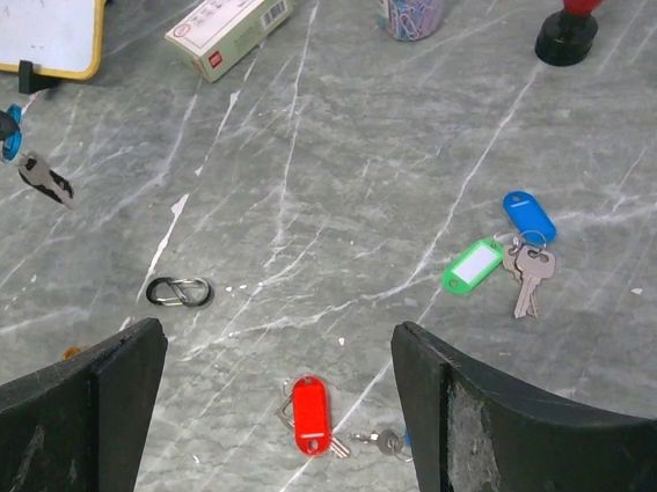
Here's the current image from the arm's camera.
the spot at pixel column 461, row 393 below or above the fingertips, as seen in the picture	below
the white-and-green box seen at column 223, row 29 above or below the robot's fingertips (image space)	above
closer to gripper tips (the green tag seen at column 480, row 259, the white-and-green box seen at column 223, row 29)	the green tag
